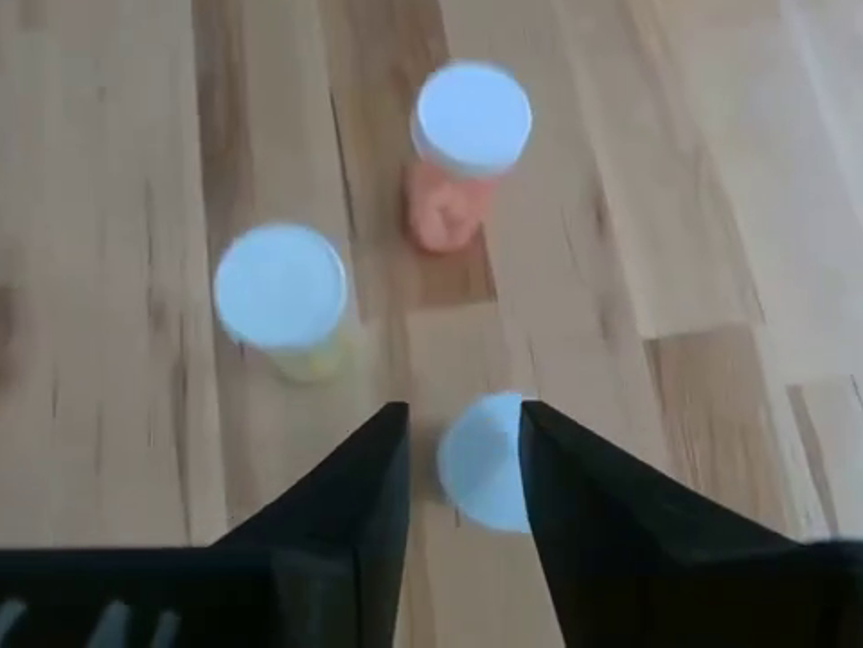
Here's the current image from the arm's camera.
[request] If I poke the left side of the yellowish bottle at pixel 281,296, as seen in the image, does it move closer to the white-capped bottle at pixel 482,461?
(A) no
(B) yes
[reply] (B)
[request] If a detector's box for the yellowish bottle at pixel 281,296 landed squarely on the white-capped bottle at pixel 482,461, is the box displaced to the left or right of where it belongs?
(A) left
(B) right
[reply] (B)
